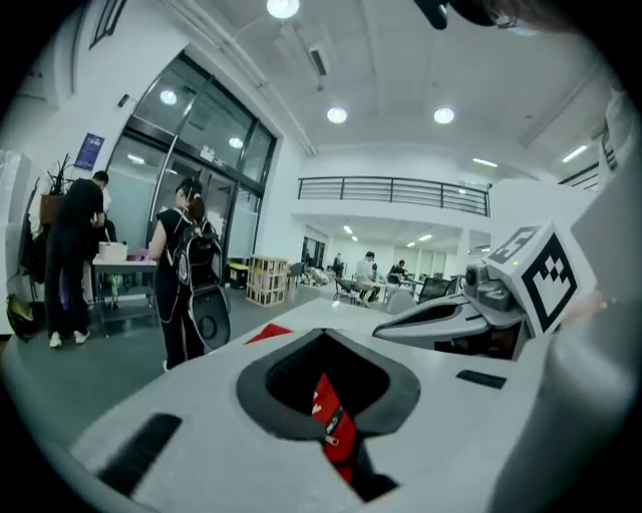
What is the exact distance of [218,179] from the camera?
104.42 inches

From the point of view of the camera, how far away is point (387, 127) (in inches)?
136.18

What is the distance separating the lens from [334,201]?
4.526 metres

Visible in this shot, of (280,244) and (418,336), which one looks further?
(280,244)

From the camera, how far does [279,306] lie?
2810 millimetres

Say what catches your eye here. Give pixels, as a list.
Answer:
- red bag (331,425)

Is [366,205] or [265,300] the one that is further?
[366,205]

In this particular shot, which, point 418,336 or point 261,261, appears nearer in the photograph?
point 418,336

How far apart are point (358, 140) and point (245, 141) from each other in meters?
3.480

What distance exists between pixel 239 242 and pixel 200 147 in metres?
2.309

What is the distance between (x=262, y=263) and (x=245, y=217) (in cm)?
172.5

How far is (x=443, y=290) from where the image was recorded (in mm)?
2040

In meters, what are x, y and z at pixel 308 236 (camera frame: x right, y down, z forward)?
(-0.494, -0.803, 6.144)

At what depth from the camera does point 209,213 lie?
264.8cm

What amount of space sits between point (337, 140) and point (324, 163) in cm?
91.4

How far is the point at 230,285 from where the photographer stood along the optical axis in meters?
3.260

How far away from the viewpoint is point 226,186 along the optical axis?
2.877m

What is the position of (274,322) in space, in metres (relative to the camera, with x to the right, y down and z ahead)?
(-0.232, 0.330, 0.712)
